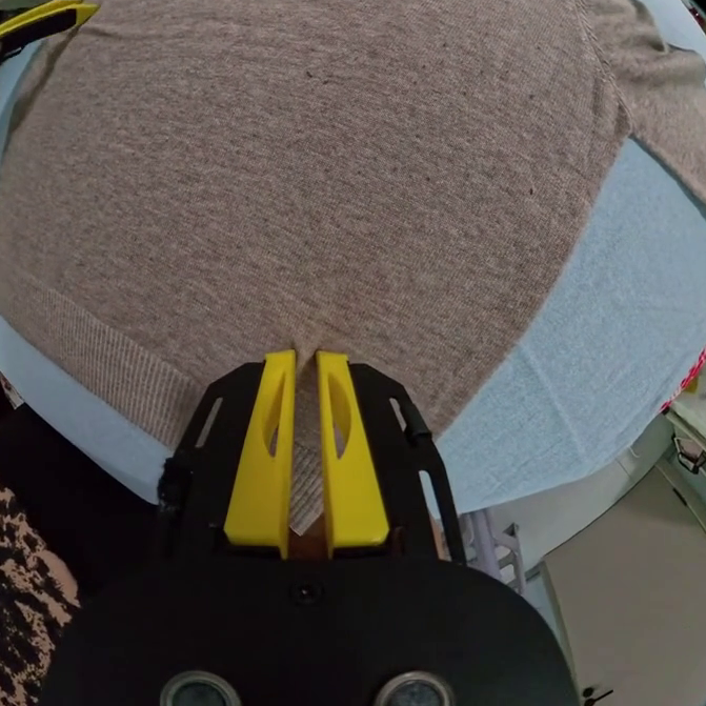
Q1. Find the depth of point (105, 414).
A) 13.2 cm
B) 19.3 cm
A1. B) 19.3 cm

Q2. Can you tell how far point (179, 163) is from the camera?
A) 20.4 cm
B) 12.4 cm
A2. B) 12.4 cm

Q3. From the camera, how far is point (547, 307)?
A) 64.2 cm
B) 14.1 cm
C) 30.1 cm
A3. B) 14.1 cm

